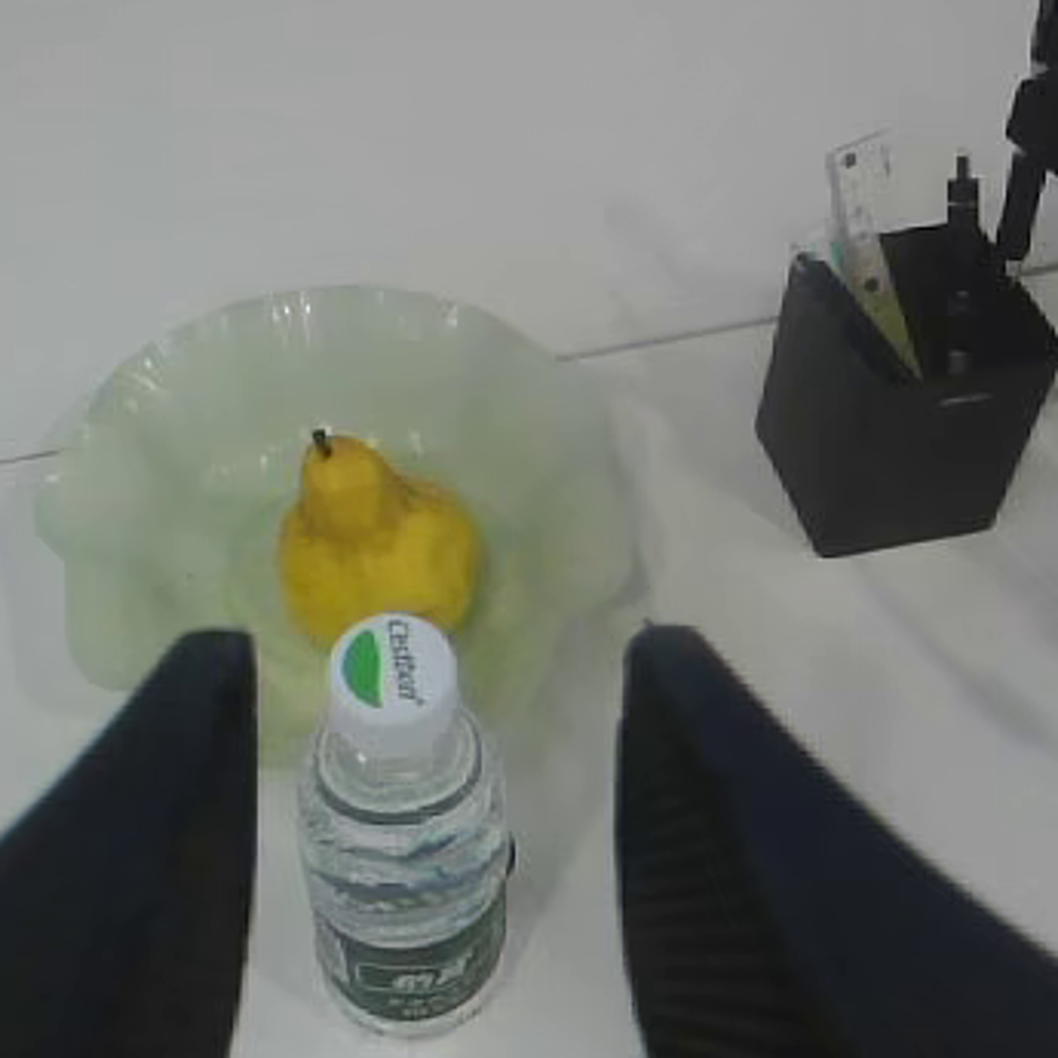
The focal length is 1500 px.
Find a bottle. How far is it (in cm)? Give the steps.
Pixel: (403, 835)
Opposite edges: (303, 838), (501, 812)
Size in pixels = √((501 − 303)² + (838 − 812)²) = 200 px
True size ≈ 5.2 cm
Depth = focal length × true size / size in pixels = 1500 × 5.2 / 200 = 39.0 cm
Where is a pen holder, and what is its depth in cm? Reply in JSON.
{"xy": [887, 458], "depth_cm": 54.7}
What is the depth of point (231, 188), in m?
0.757
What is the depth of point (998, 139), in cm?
76.8
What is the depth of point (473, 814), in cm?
38.5
